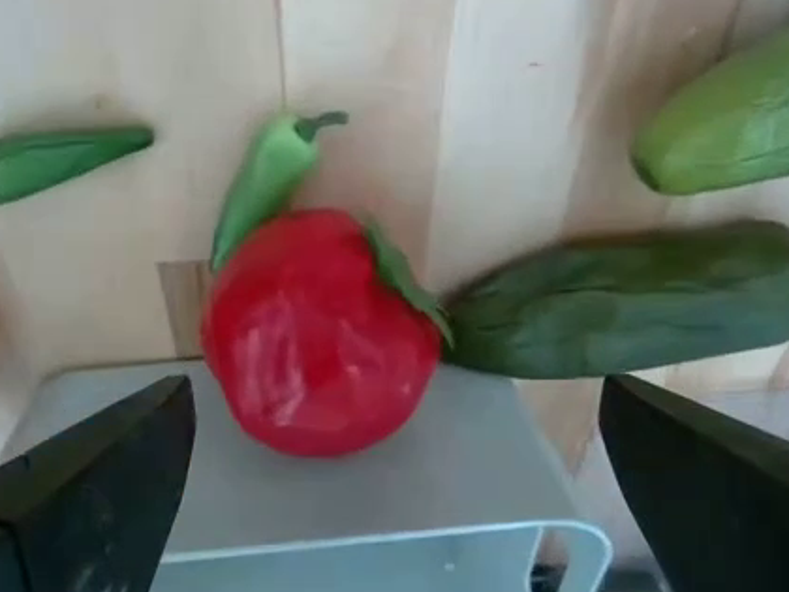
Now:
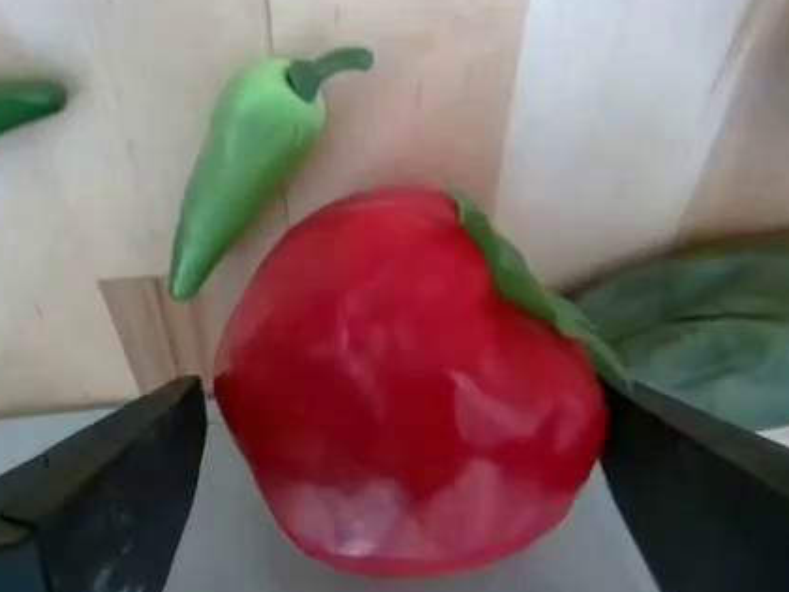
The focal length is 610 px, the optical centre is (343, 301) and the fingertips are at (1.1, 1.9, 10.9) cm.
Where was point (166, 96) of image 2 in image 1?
[217, 138]
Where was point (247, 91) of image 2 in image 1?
[270, 135]
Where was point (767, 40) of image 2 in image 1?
[598, 110]
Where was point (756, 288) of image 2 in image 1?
[606, 270]
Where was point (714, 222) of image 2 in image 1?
[585, 226]
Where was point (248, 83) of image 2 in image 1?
[272, 130]
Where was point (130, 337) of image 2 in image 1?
[173, 304]
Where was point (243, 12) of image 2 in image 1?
[268, 86]
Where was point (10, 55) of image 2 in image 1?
[121, 110]
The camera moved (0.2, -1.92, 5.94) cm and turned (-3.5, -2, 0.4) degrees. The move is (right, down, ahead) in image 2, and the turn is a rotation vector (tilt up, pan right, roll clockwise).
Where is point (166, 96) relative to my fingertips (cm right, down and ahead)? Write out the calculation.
Same point in image 1: (217, 138)
Lens distortion: small
Without the rotation = (217, 138) rotated by (3.5, 2, -0.4) degrees = (236, 99)
Shift in x = 236 − 166 = 70 px
Pixels from centre = 236 − 343 = -107 px
Depth = (focal length × move right − pixels from centre × move ahead) ÷ shift = (610 × 0.2 − (-107) × 5.94) ÷ 70 = (122 − (-635.58)) ÷ 70 = 757.58 ÷ 70 = 10.8 cm
Right of the camera = (x − centre x) × depth ÷ focal length = (166 − 343) × 10.8 ÷ 610 = -3.1 cm
Down from the camera = (y − centre y) × depth ÷ focal length = (96 − 301) × 10.8 ÷ 610 = -3.6 cm
Offset = (right, down, depth) − fingertips = (-3.1, -3.6, 10.8) − (1.1, 1.9, 10.9) = (-4.2, -5.5, -0.1) cm
Between the fingers? no
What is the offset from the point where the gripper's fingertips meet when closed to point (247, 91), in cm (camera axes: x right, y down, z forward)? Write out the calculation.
Same point in image 1: (270, 135)
Lens distortion: small
Without the rotation = (270, 135) rotated by (3.5, 2, -0.4) degrees = (289, 95)
Shift in x = 289 − 247 = 42 px
Pixels from centre = 289 − 343 = -54 px
Depth = (focal length × move right − pixels from centre × move ahead) ÷ shift = (610 × 0.2 − (-54) × 5.94) ÷ 42 = (122 − (-320.76)) ÷ 42 = 442.76 ÷ 42 = 10.5 cm
Right of the camera = (x − centre x) × depth ÷ focal length = (247 − 343) × 10.5 ÷ 610 = -1.7 cm
Down from the camera = (y − centre y) × depth ÷ focal length = (91 − 301) × 10.5 ÷ 610 = -3.6 cm
Offset = (right, down, depth) − fingertips = (-1.7, -3.6, 10.5) − (1.1, 1.9, 10.9) = (-2.8, -5.5, -0.4) cm
Between the fingers? no
